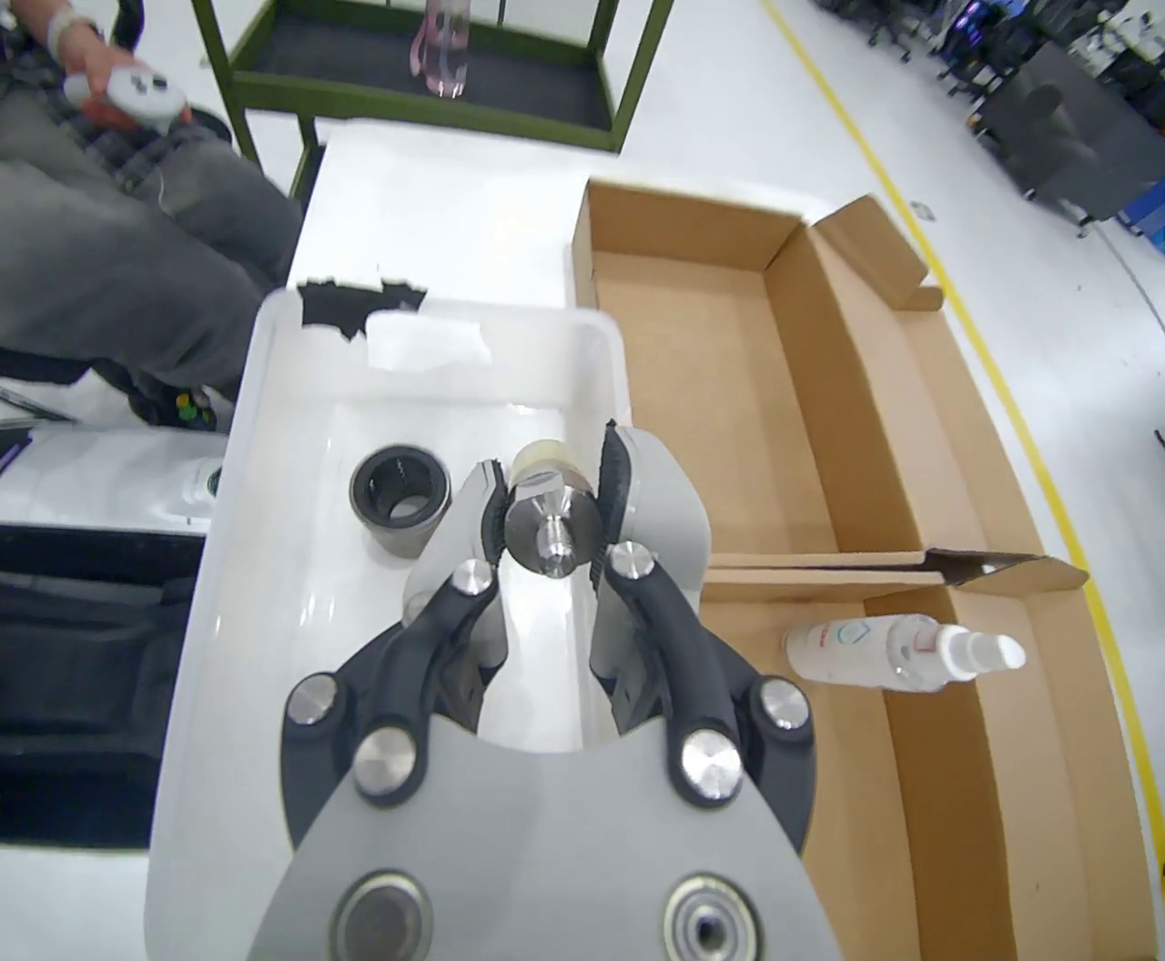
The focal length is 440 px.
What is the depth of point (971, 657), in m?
0.189
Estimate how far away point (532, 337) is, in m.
0.273
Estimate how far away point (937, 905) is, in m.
0.240
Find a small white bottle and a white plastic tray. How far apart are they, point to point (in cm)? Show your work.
Small white bottle: at (896, 652), depth ≈ 21.9 cm
White plastic tray: at (297, 585), depth ≈ 26.5 cm
Gap across the image ≈ 34.2 cm
Depth gap = 26.5 − 21.9 = 4.6 cm
Distance = √(gap across the image² + depth gap²) = √(34.2² + 4.6²) = 34.5 cm
